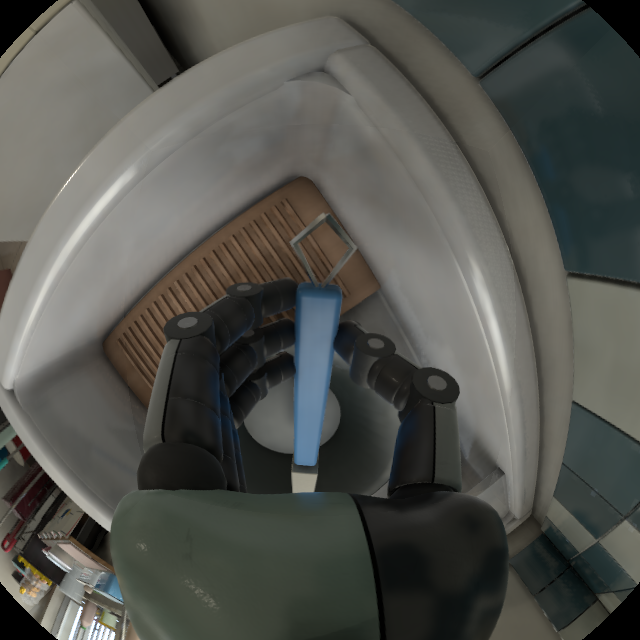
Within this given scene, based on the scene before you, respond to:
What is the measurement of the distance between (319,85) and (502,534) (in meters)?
0.184

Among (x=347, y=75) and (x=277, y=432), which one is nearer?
(x=347, y=75)

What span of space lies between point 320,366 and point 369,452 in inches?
8.78

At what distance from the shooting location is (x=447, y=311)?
0.537 feet

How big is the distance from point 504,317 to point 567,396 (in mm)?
97

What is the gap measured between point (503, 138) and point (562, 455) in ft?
0.901

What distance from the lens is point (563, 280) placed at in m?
0.088

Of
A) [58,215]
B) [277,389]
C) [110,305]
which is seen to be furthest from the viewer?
[277,389]

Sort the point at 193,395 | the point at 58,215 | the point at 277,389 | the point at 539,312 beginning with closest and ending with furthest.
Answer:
the point at 193,395, the point at 58,215, the point at 539,312, the point at 277,389

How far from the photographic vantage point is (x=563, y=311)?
0.318ft

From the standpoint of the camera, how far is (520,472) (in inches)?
6.84

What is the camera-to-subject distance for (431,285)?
16.4 centimetres

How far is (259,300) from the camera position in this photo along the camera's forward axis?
10.2 centimetres

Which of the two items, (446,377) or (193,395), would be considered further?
(446,377)

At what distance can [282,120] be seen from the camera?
125 mm

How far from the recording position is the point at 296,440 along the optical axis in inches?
7.30

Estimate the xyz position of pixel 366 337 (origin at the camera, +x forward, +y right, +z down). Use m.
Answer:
(0.117, 0.022, 0.008)

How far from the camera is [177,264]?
262 millimetres

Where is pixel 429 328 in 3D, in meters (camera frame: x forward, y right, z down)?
(0.220, 0.103, 0.008)

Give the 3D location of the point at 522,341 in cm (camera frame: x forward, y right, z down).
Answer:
(12.8, 13.5, 1.4)

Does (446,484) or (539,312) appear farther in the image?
(539,312)

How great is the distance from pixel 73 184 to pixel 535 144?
0.743ft

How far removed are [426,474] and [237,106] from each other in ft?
0.560
